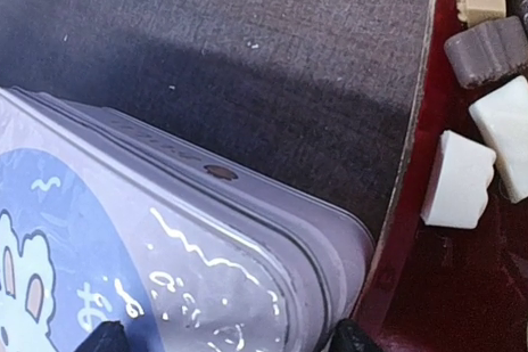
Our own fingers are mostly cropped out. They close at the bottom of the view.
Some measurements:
Prompt: Is the tray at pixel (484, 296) left or right of the gripper, and by how much? (in inches) Reply in plain English.
Response: The TCP must translate sideways to align with the tray, by 3.4in right.

Prompt: Which gripper-frame move puts the fingers right at the chocolate at pixel (489, 51)? (in inches) Reply in plain English.
Response: Measured from the fingertips in the gripper frame, the chocolate at pixel (489, 51) lies 3.0in right, 2.8in up and 1.3in forward.

Prompt: How far must the jaws travel forward to reach the level of the tray? (in inches) Reply in plain English.
Response: Projected onto the approach axis, the distance from the fingertips to the tray comes to 0.3in.

